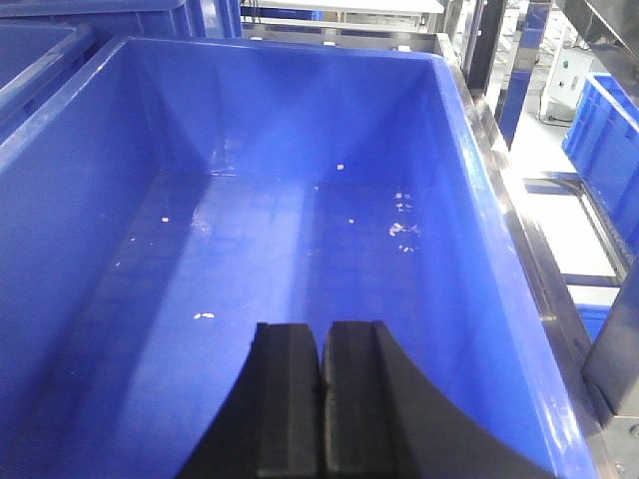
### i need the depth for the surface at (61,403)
0.386 m

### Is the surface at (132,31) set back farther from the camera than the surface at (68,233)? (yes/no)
yes

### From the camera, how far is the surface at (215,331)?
0.443 m

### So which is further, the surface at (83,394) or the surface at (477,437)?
the surface at (83,394)

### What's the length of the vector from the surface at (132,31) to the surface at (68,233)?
0.262 m

